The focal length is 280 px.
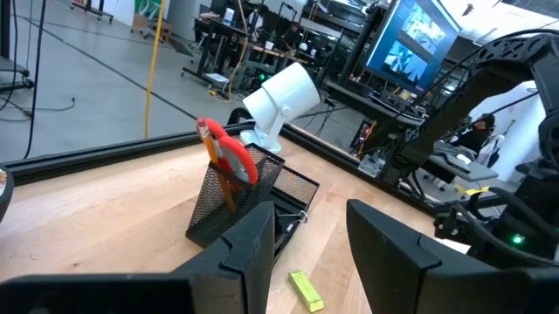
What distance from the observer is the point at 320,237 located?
0.419m

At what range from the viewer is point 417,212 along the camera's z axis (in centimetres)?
66.1

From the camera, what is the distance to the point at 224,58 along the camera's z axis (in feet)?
12.059

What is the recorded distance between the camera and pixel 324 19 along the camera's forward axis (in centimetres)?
422.6

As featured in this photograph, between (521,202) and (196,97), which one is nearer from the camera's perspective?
(521,202)

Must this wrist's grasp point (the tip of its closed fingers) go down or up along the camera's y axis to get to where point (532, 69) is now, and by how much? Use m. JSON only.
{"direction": "up", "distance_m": 0.143}

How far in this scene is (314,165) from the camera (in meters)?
0.681

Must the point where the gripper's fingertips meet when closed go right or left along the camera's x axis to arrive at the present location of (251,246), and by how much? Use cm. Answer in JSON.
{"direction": "left", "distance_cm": 1.8}

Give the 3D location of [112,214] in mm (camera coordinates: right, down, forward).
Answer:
(-181, 58, 300)

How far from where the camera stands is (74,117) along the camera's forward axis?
78.90 inches

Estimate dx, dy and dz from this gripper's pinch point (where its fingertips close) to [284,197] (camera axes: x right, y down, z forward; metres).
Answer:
(-0.006, 0.042, 0.345)

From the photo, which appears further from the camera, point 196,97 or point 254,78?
point 254,78

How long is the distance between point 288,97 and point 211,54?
3566 millimetres

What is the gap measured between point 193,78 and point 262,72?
0.997 metres

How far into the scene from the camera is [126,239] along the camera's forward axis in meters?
0.279

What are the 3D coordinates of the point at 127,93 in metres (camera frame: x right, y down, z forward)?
(-1.512, -0.646, 2.742)

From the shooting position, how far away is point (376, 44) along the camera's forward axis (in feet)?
3.928

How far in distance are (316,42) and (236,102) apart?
148.4 cm

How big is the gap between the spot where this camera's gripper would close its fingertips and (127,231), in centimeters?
25.1

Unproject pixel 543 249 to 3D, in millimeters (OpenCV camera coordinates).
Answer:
(271, 93, 290)

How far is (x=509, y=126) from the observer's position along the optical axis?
404.7cm

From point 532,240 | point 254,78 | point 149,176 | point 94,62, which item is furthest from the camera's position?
point 254,78

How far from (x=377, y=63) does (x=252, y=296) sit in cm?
135.2

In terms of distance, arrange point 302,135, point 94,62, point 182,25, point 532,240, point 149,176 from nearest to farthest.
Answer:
1. point 532,240
2. point 149,176
3. point 302,135
4. point 94,62
5. point 182,25

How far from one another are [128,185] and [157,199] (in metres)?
0.041

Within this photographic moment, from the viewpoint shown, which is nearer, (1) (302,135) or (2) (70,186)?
(2) (70,186)

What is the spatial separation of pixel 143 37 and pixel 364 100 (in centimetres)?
515.5
